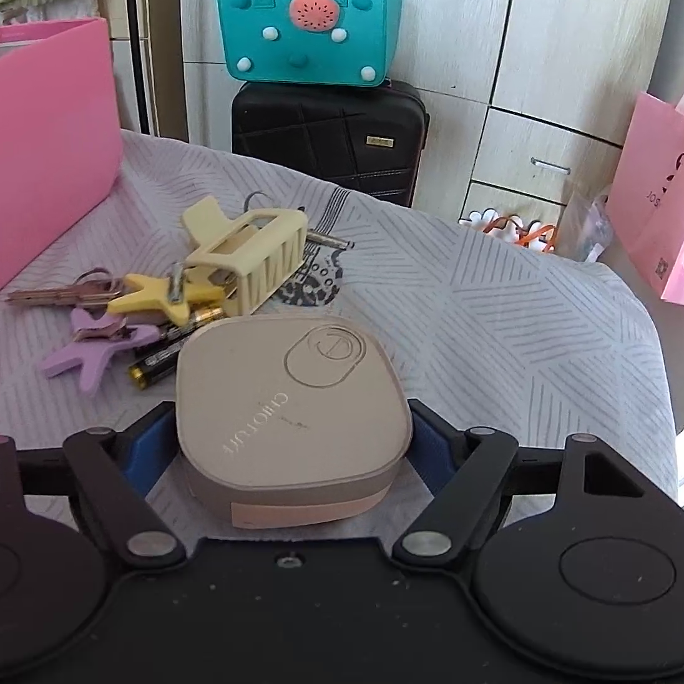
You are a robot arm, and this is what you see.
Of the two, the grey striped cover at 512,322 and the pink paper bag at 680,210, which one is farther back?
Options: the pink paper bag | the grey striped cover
the pink paper bag
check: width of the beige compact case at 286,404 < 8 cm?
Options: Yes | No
Yes
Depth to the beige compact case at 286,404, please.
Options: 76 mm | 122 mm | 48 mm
122 mm
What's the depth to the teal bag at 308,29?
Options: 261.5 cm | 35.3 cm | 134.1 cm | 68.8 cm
68.8 cm
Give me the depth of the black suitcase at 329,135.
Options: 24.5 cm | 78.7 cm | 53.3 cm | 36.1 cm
78.7 cm
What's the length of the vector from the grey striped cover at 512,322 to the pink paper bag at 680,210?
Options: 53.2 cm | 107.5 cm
53.2 cm
